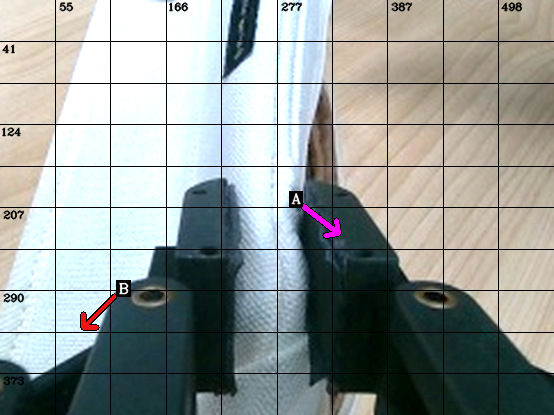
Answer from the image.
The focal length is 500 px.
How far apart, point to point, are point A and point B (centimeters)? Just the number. 10.6
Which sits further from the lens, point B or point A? point B
